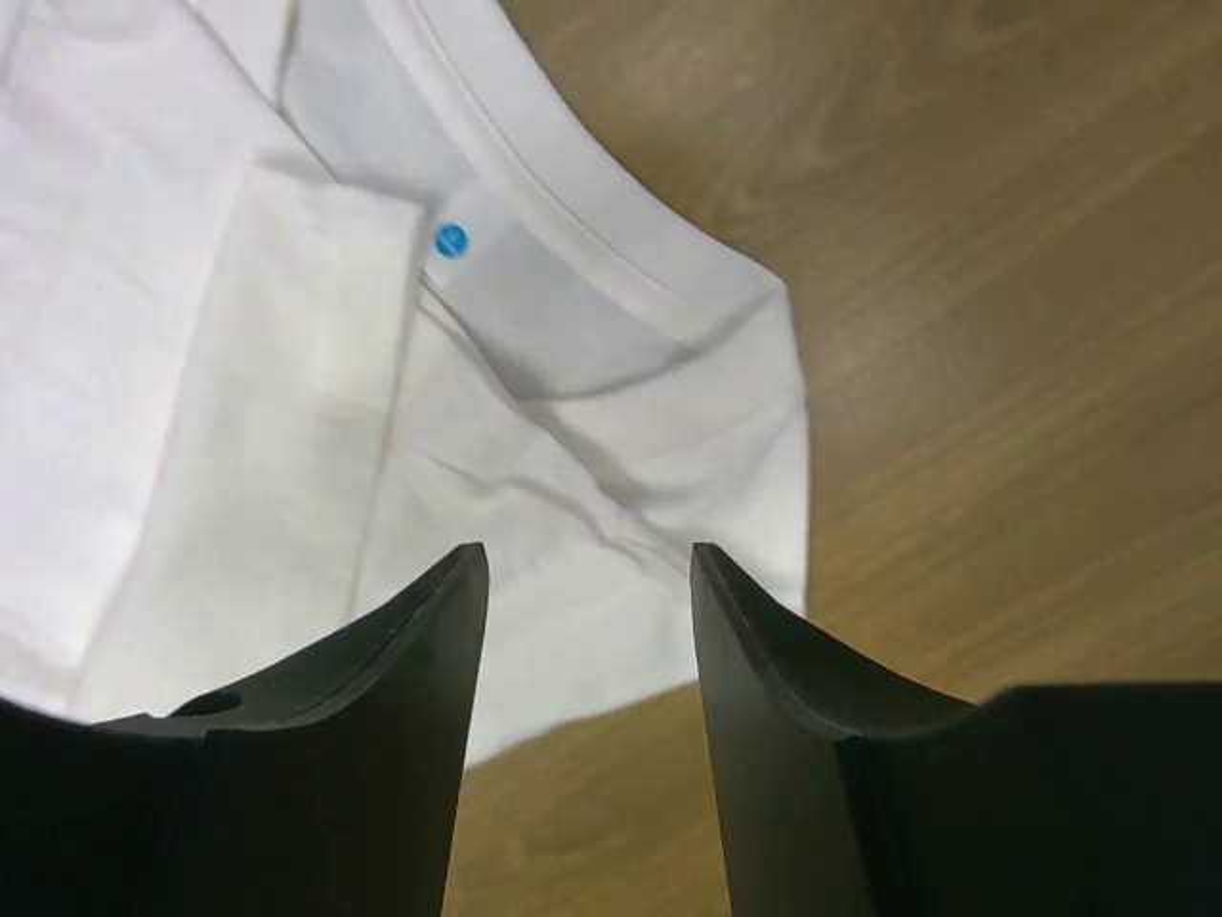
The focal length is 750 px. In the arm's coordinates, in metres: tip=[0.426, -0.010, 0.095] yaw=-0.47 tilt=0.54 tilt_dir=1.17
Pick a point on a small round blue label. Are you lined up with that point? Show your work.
Small round blue label: at (451, 239)
Where the gripper would land: (605, 446)
Error right in the image ≈ -0.040 m
Error up in the image ≈ 0.059 m
Image right, in the arm's axes = (cos(yaw), sin(yaw)) = (cos(-0.47), sin(-0.47)) = (0.892, -0.453)
Image up, in the arm's axes = (-sin(yaw), cos(yaw)) = (0.453, 0.892)
Move = error right × image right + error up × image up = -0.040 × (0.892, -0.453) + 0.059 × (0.453, 0.892) = (-0.009, 0.071) m
Goal = tip + move = (0.426, -0.010) + (-0.009, 0.071) = (0.417, 0.061) m
Length of the move = √((-0.009)² + 0.071²) = 0.072 m
Lined up (within 0.02 m)? 0.072 ≥ 0.02, so no
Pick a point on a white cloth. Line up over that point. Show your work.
White cloth: at (256, 428)
Where the gripper would land: (605, 446)
Error right in the image ≈ -0.104 m
Error up in the image ≈ 0.006 m
Image right, in the arm's axes = (cos(yaw), sin(yaw)) = (cos(-0.47), sin(-0.47)) = (0.892, -0.453)
Image up, in the arm's axes = (-sin(yaw), cos(yaw)) = (0.453, 0.892)
Move = error right × image right + error up × image up = -0.104 × (0.892, -0.453) + 0.006 × (0.453, 0.892) = (-0.090, 0.052) m
Goal = tip + move = (0.426, -0.010) + (-0.090, 0.052) = (0.336, 0.042) m
Length of the move = √((-0.090)² + 0.052²) = 0.104 m
Already lined up (within 0.02 m)? 0.104 ≥ 0.02, so no
